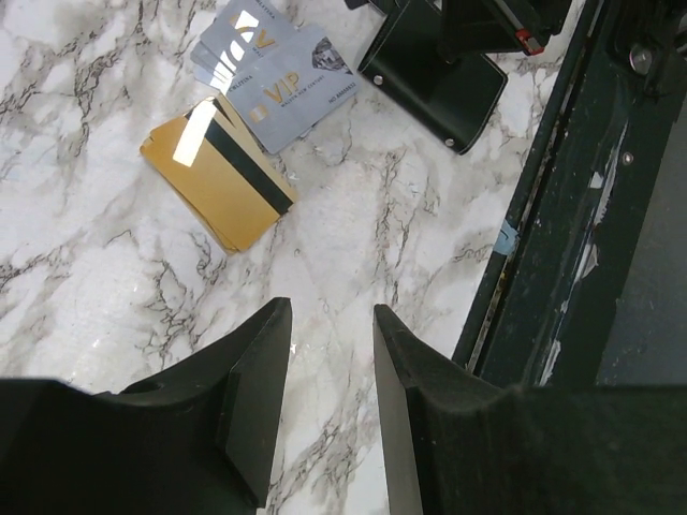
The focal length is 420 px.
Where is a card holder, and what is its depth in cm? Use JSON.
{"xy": [452, 99], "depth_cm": 31.9}
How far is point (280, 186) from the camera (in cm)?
28.2
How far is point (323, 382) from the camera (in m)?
0.30
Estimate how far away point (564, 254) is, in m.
0.38
